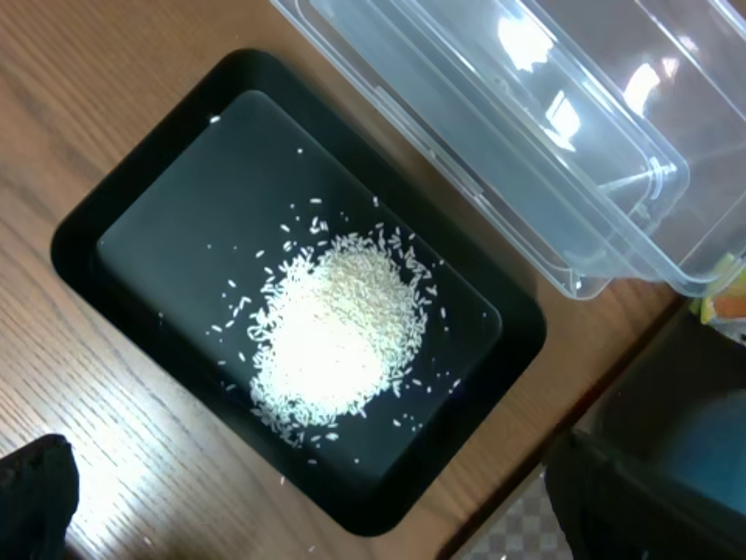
The black tray located at (x=250, y=153) lies roughly 28.4 cm from the fingertips.
